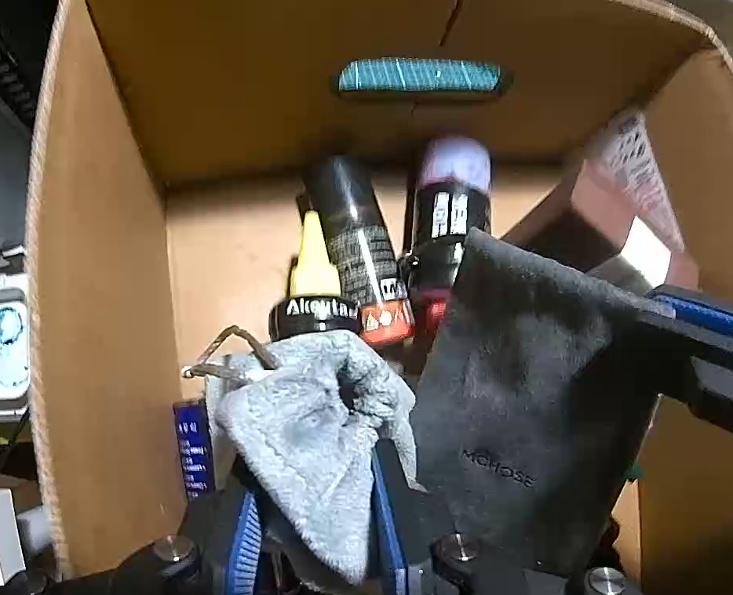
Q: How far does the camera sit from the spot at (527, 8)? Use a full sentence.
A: The camera sees the spot at (527, 8) at a depth of 16.4 cm.
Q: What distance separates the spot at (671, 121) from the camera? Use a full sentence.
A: The distance between the lens and the spot at (671, 121) is 21.0 cm.
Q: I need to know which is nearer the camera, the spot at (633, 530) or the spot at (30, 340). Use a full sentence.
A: Out of the spot at (633, 530) and the spot at (30, 340), closest to the camera is the spot at (30, 340).
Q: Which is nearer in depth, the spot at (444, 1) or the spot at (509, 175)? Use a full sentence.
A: Between the spot at (444, 1) and the spot at (509, 175), the lens is nearest to the spot at (444, 1).
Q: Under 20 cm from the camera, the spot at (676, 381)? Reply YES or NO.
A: YES.
